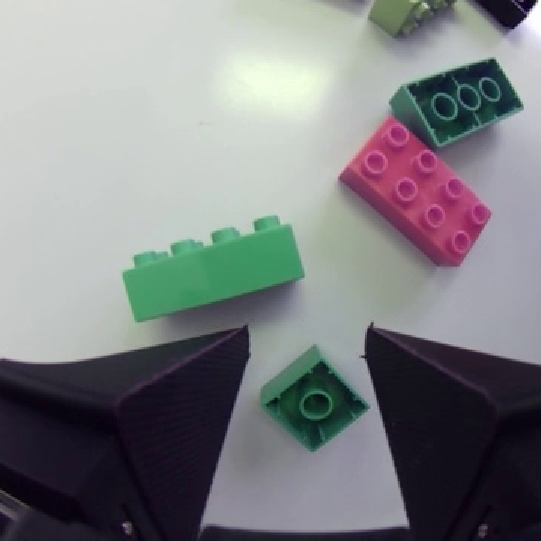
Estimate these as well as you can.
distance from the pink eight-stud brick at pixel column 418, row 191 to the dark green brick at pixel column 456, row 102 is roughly 4.9 cm
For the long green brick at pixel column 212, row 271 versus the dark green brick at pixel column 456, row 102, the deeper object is the dark green brick.
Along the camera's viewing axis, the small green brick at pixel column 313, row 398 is 13.0 cm out.
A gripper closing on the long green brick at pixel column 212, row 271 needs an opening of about 2.0 cm.
